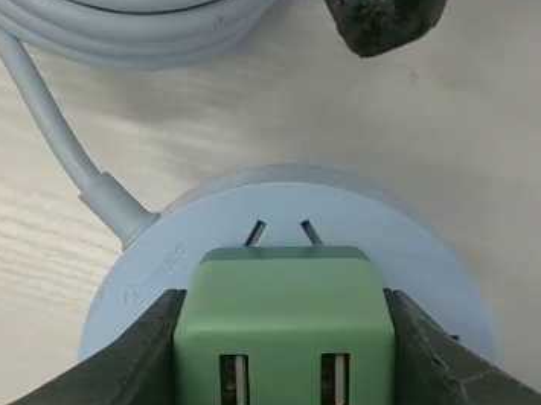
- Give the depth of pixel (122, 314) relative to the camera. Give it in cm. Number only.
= 16.1
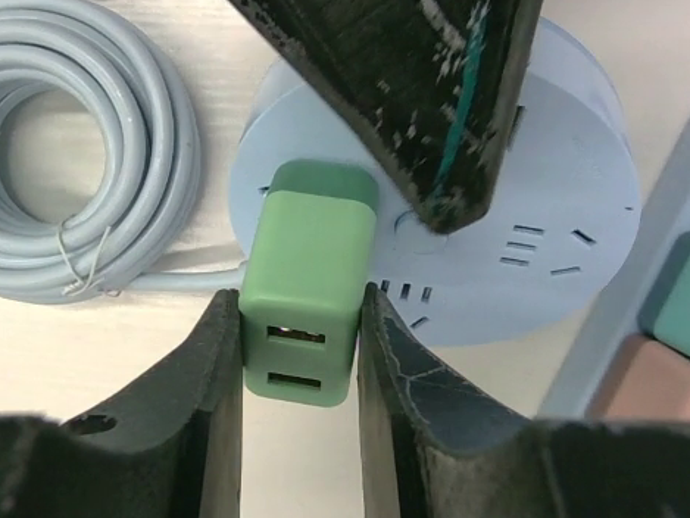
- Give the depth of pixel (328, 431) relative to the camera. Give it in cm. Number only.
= 27.2
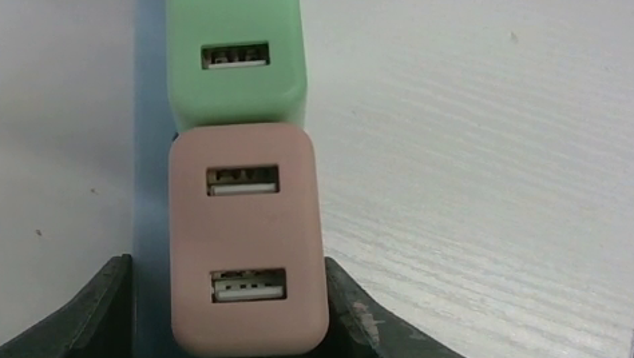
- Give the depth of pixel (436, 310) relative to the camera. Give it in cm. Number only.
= 16.8
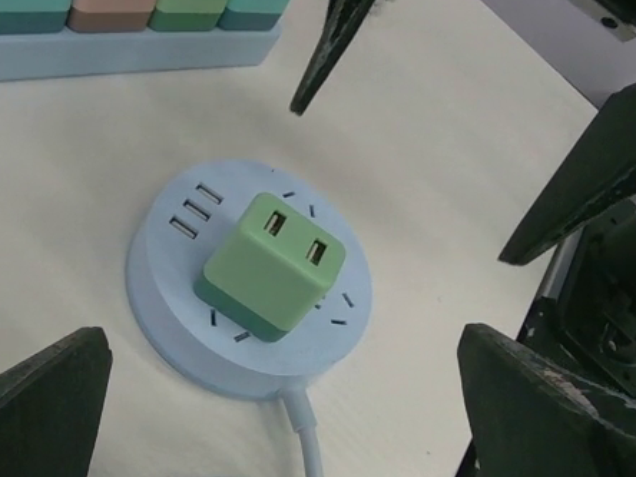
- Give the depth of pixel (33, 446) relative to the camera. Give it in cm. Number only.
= 10.1
